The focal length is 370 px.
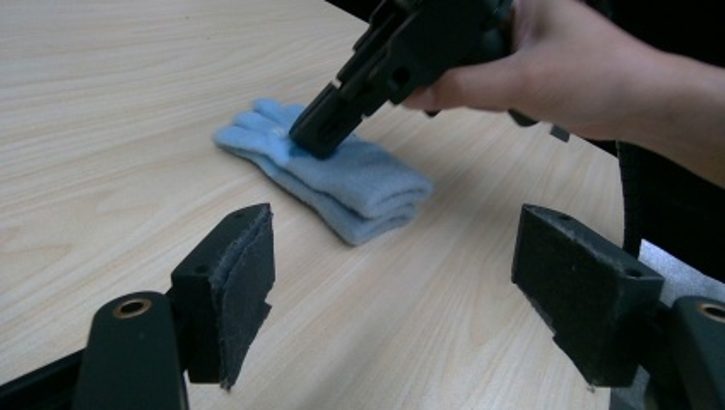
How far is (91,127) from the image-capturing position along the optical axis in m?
0.217

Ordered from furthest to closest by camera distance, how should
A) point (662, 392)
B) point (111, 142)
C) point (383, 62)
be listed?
point (111, 142) → point (383, 62) → point (662, 392)

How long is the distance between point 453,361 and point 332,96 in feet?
0.481

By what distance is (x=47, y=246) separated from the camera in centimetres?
15.8

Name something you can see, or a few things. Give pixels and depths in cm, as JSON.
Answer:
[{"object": "glove", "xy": [368, 181], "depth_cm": 20.3}]

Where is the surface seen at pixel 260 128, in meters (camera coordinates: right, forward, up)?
(-0.065, 0.238, 0.049)

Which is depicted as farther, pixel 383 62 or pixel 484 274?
pixel 484 274

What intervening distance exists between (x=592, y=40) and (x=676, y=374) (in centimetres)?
15.3

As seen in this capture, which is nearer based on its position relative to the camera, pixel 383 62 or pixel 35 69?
pixel 383 62

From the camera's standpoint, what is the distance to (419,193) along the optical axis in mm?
221

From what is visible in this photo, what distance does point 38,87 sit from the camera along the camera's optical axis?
228 millimetres

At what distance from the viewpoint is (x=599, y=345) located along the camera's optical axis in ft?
0.236

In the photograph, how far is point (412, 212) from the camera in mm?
230

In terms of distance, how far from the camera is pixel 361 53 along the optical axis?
0.209 metres

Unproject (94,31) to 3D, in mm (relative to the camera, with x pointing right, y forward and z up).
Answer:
(-214, 294, 139)

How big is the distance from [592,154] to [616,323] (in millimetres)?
403

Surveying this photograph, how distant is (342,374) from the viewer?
0.509 feet

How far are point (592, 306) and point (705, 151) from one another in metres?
0.159
